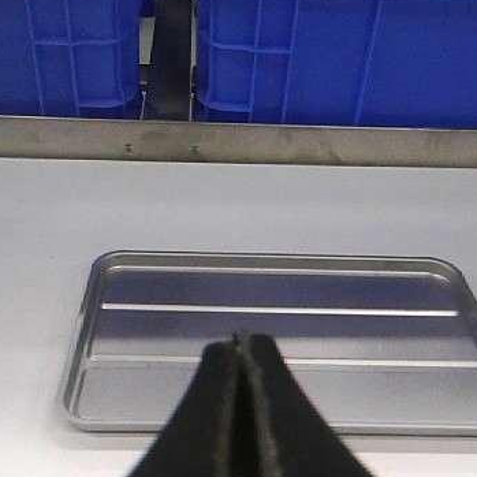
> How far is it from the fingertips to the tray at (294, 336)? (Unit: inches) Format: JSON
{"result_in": 11.0}
